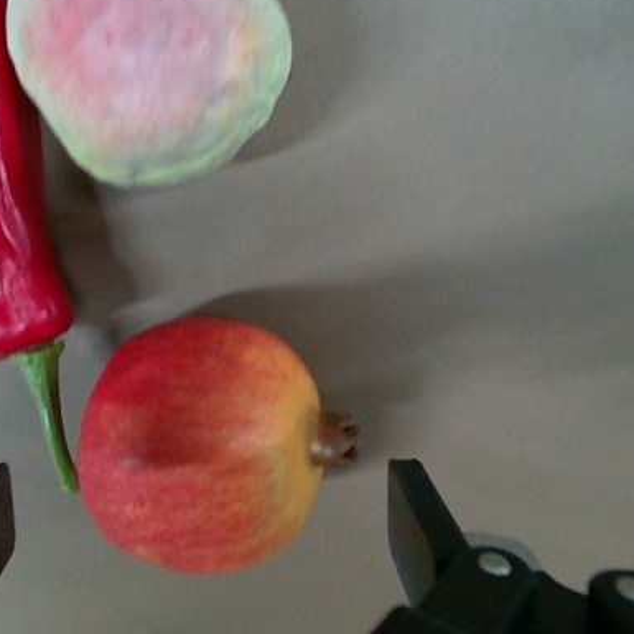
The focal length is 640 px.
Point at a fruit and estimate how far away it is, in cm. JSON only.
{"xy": [208, 445], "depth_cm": 17.1}
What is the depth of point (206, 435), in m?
0.17
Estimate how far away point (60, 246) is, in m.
0.23
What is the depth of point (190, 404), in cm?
17.5
